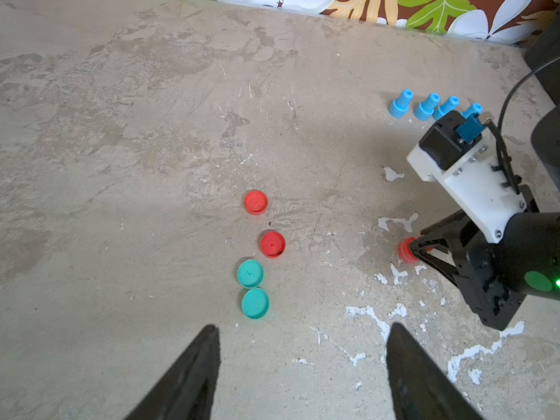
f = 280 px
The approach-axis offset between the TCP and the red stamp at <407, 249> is seven inches.
